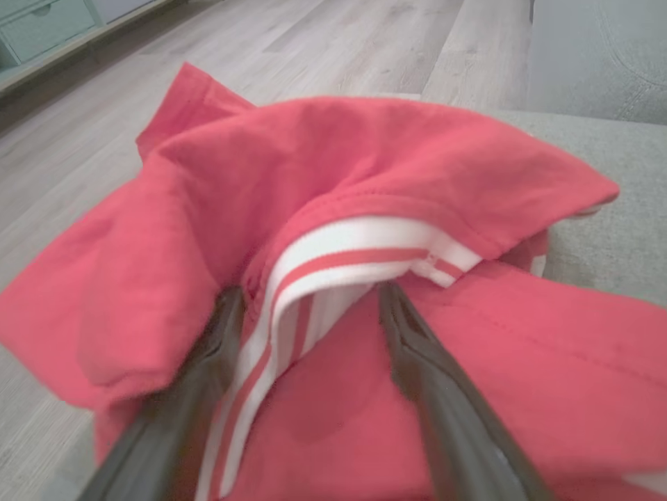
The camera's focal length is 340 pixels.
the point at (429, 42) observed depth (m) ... 1.306
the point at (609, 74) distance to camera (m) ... 0.373
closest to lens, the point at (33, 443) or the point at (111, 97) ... point at (33, 443)
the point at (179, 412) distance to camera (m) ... 0.064
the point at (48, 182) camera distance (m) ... 0.970
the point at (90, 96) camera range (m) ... 1.387
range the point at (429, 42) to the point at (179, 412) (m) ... 1.530
